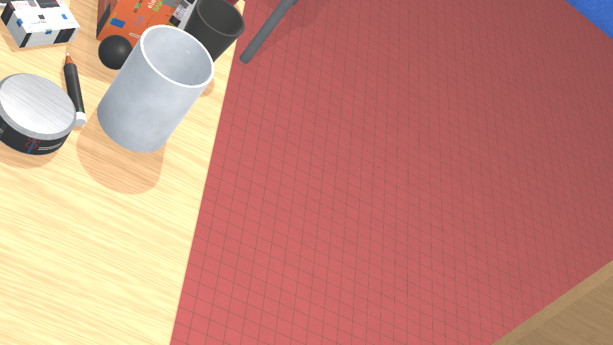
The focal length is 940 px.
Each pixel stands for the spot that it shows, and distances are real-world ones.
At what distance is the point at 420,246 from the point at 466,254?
0.541ft

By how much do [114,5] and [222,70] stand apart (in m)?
0.179

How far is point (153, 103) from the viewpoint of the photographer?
0.975 m

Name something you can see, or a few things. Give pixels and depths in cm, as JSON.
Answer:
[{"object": "mug", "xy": [150, 95], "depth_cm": 96.8}, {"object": "marker", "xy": [74, 90], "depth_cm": 101.5}, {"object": "ball", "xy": [114, 51], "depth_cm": 105.7}, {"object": "cup", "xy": [218, 20], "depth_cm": 115.6}]

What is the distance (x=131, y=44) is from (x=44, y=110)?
7.75 inches

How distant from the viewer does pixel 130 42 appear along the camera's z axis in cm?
107.7

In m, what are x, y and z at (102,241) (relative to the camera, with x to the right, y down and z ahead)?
(-0.203, 0.069, 0.934)

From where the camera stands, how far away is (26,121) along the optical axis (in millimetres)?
925

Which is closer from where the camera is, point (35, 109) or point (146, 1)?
point (35, 109)

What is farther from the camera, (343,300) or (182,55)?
(343,300)

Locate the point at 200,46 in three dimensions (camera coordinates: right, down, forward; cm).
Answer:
(-11.4, -13.6, 101.3)

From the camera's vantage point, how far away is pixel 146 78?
0.958 metres

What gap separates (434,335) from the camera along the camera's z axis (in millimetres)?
2285

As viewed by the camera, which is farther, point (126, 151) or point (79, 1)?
point (79, 1)

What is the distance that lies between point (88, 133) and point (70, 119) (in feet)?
0.172

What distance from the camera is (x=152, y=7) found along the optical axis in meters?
1.070

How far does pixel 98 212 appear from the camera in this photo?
37.49 inches

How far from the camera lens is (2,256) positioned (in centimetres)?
86.2
